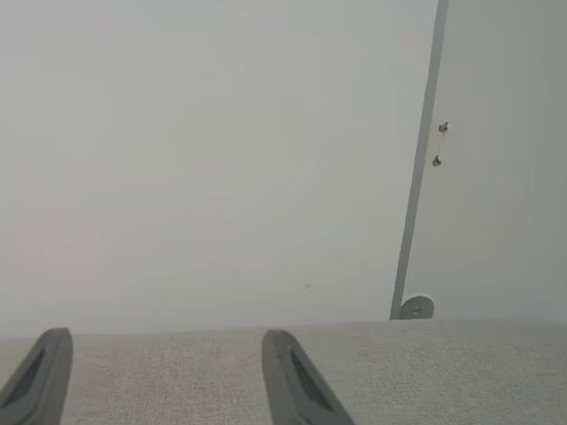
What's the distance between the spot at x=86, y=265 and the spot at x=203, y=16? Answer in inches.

My estimate is 11.5 in.

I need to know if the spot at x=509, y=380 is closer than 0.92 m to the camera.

yes

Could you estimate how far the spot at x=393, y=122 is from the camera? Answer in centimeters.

Its depth is about 54.6 cm.

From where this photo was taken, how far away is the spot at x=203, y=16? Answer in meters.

0.466 m.

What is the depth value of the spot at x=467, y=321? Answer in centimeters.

Close to 45.8 cm.

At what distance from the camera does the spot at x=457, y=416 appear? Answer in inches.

I'd estimate 12.7 in.

